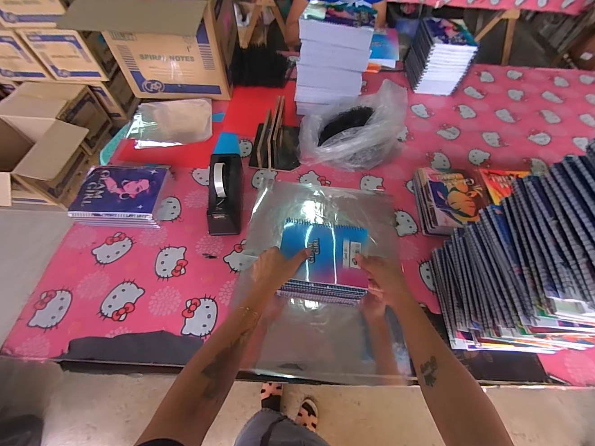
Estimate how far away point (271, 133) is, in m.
0.712
